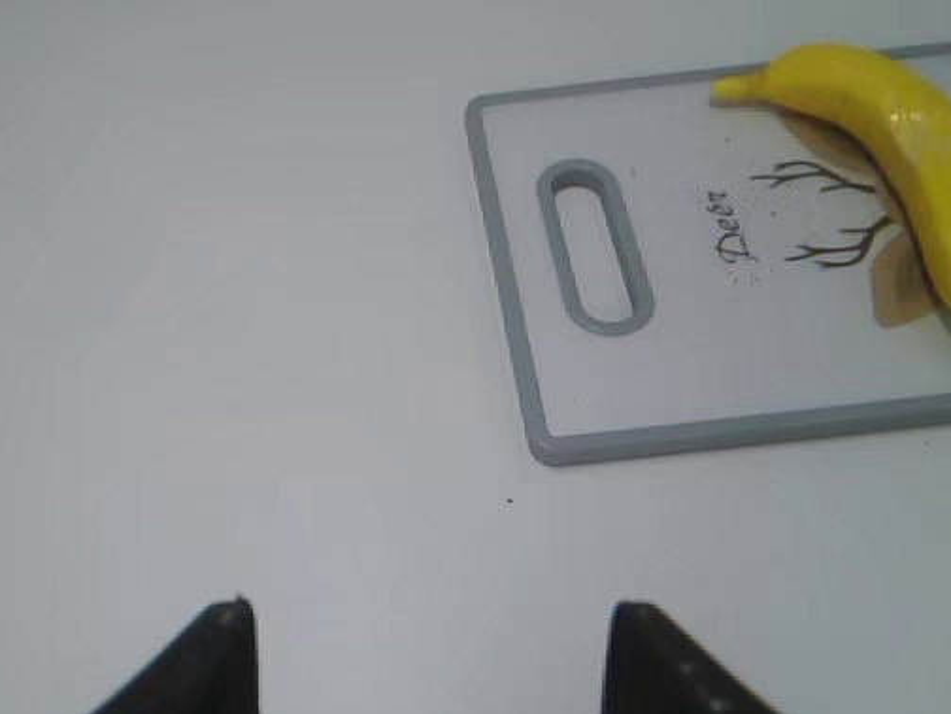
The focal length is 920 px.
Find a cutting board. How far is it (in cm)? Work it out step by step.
Position in the image: (712, 278)
Edges: (497, 283), (910, 237)
Apparent span = sqrt((910 - 497)^2 + (283 - 237)^2) = 416 px
Actual span ≈ 19.3 cm
Depth = focal length * actual span / apparent span = 920 * 19.3 / 416 = 42.7 cm
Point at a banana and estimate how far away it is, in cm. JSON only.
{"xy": [933, 159], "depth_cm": 42.2}
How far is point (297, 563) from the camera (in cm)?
37.1
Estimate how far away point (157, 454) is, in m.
0.403
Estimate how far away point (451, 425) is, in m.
0.403
